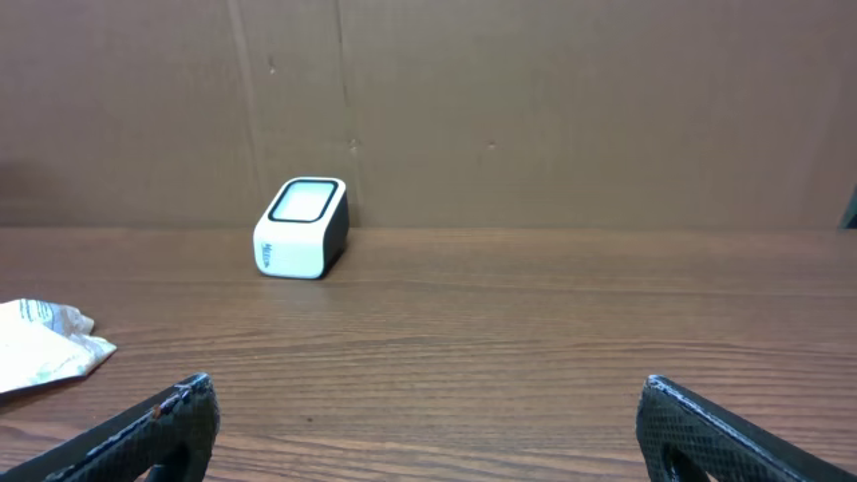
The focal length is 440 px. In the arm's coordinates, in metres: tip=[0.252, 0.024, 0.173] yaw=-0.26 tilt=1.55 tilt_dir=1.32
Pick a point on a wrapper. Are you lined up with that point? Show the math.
Wrapper: at (39, 340)
Where the gripper would land if it went straight down: below the picture
Error right in the picture ≈ -0.335 m
Error up in the picture ≈ 0.216 m
Picture right, in the arm's axes = (cos(yaw), sin(yaw)) = (cos(-0.26), sin(-0.26)) = (0.966, -0.257)
Picture up, in the arm's axes = (-sin(yaw), cos(yaw)) = (0.257, 0.966)
Move = error right · picture right + error up · picture up = -0.335 · (0.966, -0.257) + 0.216 · (0.257, 0.966) = (-0.268, 0.295) m
New position = tip + move = (0.252, 0.024) + (-0.268, 0.295) = (-0.016, 0.319) m
Distance to move = √((-0.268)² + 0.295²) = 0.399 m
Lined up (within 0.02 m)? 0.399 ≥ 0.02, so no
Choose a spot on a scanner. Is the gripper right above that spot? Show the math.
Scanner: at (301, 229)
Where the gripper would land if it went straight down: below the picture
Error right in the picture ≈ -0.153 m
Error up in the picture ≈ 0.387 m
Picture right, in the arm's axes = (cos(yaw), sin(yaw)) = (cos(-0.26), sin(-0.26)) = (0.966, -0.257)
Picture up, in the arm's axes = (-sin(yaw), cos(yaw)) = (0.257, 0.966)
Move = error right · picture right + error up · picture up = -0.153 · (0.966, -0.257) + 0.387 · (0.257, 0.966) = (-0.048, 0.413) m
New position = tip + move = (0.252, 0.024) + (-0.048, 0.413) = (0.204, 0.437) m
Distance to move = √((-0.048)² + 0.413²) = 0.416 m
Lined up (within 0.02 m)? 0.416 ≥ 0.02, so no
